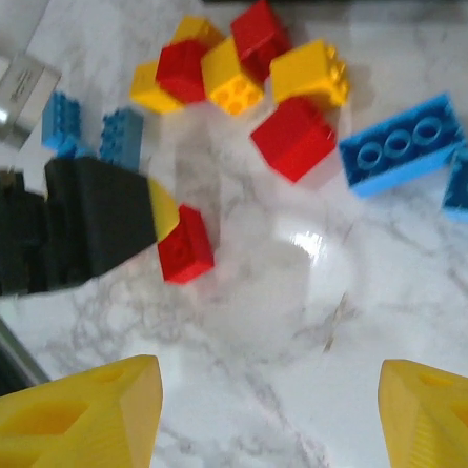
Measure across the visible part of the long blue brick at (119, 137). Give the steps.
True size: about 3.6 cm
Opposite edges: (101, 135), (141, 140)
Size in pixels = sqrt((141 - 101)^2 + (140 - 135)^2) = 40 px
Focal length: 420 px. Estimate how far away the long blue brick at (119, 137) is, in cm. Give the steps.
Distance from the camera = focal length * true size / size in pixels = 420 * 3.6 / 40 = 37.8 cm
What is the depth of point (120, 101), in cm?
41.7
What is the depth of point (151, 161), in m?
0.36
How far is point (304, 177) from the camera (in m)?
0.27
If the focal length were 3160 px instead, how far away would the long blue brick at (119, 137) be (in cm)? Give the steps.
Distance from the camera = focal length * true size / size in pixels = 3160 * 3.6 / 40 = 284.4 cm
